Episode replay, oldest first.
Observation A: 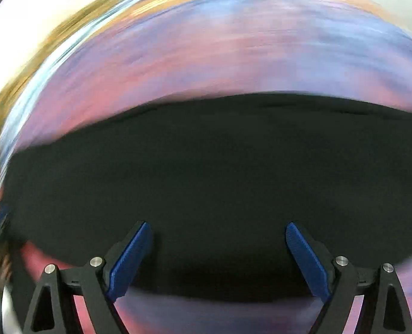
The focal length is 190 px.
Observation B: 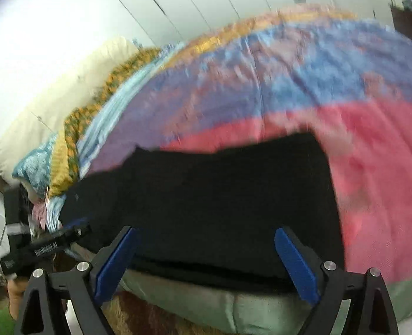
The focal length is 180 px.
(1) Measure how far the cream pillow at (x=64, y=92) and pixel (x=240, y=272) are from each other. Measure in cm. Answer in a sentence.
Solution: They're about 139.2 centimetres apart.
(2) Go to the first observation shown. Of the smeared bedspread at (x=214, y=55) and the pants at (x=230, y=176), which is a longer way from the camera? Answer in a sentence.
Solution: The smeared bedspread is deeper.
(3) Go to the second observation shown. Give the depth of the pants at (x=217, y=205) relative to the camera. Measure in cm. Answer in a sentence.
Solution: It's roughly 20.1 centimetres from the lens.
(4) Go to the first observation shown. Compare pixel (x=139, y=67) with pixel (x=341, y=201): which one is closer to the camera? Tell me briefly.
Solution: Pixel (x=341, y=201), I think.
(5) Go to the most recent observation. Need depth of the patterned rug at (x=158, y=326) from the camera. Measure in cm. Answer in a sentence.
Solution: It's 53.2 centimetres away.
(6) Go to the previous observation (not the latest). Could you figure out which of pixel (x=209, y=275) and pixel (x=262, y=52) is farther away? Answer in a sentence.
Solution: I think pixel (x=262, y=52).
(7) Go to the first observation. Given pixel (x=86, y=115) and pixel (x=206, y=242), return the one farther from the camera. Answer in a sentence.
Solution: Pixel (x=86, y=115) is the more distant one.
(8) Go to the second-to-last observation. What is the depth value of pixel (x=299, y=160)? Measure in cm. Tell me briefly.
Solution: Roughly 11.8 centimetres from the viewpoint.
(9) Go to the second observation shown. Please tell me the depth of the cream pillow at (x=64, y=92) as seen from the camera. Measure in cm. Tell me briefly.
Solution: Looks like 88.3 centimetres.
